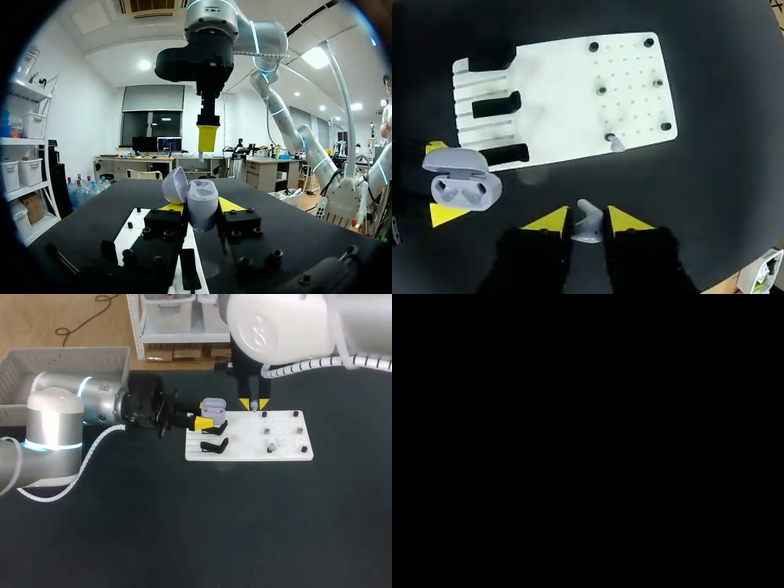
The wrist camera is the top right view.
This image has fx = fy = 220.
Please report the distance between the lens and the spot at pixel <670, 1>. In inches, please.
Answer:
I'd say 11.4 in.
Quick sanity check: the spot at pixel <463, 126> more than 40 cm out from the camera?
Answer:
No
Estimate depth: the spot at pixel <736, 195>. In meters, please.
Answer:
It's 0.322 m away.
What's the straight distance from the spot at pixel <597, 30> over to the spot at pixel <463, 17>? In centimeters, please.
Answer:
20.7 cm or so.
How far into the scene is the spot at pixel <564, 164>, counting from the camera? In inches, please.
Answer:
About 11.3 in.
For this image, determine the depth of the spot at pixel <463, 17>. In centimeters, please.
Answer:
Estimated at 25.6 cm.
